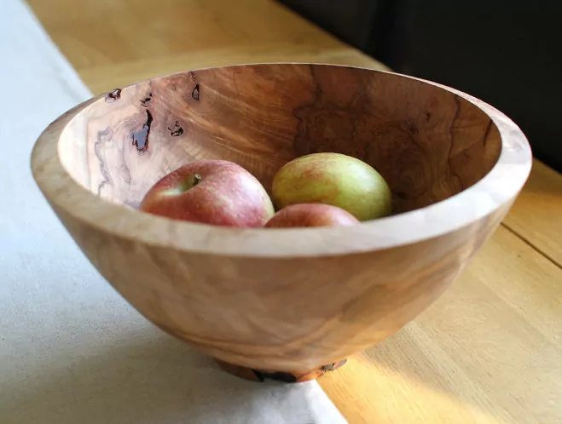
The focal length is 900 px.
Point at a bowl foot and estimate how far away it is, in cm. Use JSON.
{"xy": [278, 375], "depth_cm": 55.6}
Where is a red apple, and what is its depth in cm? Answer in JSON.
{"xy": [210, 196], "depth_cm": 54.9}
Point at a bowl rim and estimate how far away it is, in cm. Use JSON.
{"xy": [283, 239], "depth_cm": 42.7}
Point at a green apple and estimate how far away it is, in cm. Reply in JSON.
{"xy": [333, 185], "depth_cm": 59.6}
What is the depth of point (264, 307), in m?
0.444
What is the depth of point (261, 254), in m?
0.421
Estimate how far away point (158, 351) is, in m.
0.596
